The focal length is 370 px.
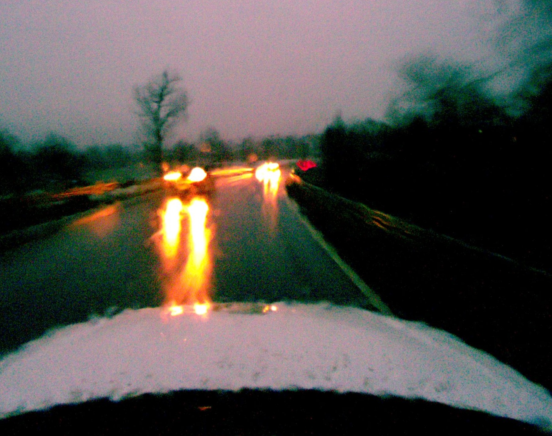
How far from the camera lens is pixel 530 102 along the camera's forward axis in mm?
7429

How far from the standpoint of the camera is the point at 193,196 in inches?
758

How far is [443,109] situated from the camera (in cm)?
1193

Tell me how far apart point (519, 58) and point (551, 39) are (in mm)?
597

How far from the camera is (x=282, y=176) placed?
25355mm

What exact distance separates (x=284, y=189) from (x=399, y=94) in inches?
416

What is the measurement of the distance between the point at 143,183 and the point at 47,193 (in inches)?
362

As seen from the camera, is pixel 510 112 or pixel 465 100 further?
pixel 465 100

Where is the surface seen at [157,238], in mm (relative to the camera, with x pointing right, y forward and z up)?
(-2548, 7806, -411)

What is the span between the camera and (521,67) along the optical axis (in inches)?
307

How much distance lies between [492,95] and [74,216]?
1169cm

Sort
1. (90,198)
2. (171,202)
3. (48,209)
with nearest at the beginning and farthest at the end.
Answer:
(48,209) < (90,198) < (171,202)

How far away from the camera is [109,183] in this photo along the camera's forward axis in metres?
14.6

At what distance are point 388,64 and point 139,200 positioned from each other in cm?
1133

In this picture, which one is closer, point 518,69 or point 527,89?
point 527,89

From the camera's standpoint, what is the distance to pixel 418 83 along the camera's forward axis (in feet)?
38.5

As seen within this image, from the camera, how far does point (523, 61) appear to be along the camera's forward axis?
7.49m

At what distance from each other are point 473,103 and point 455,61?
255 centimetres

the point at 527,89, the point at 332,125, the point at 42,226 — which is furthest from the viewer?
the point at 332,125

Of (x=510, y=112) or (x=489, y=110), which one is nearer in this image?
(x=510, y=112)

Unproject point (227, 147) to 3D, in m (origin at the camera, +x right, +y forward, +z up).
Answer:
(-8.61, 62.06, 11.93)

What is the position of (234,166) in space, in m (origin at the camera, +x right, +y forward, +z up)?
(-5.71, 48.93, 6.81)

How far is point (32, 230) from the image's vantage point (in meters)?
8.52
